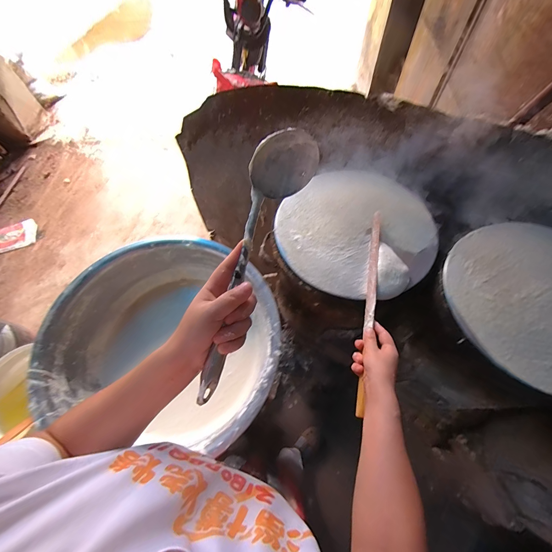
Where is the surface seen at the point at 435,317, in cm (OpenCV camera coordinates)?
(35.7, 9.2, 61.2)

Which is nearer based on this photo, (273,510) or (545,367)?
(273,510)

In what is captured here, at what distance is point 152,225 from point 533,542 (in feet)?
7.53

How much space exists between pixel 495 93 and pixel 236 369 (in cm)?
125.4

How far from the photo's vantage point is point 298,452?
1.10m

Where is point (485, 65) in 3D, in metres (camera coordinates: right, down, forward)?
(0.763, -0.766, 0.995)

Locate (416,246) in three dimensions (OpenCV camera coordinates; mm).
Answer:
(317, -67, 616)

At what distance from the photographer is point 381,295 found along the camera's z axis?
0.56m

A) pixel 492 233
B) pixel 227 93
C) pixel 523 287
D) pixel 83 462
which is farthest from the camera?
pixel 227 93

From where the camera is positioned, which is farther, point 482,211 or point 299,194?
point 299,194

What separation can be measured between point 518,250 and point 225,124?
2.667ft

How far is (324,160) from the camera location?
684 millimetres

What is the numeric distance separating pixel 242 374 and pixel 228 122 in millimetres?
727

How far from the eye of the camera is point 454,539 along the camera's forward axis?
1063 mm

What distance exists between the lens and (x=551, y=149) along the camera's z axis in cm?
61.0

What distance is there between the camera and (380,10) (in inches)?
69.33

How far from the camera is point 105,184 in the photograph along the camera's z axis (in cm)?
216.6

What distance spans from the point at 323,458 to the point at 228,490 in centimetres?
105.0

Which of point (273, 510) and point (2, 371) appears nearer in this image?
point (273, 510)

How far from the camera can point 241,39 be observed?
1.24 metres

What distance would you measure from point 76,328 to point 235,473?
65.5cm

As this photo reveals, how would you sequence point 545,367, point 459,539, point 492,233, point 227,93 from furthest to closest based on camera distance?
point 459,539
point 227,93
point 492,233
point 545,367

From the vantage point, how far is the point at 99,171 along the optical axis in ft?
7.17
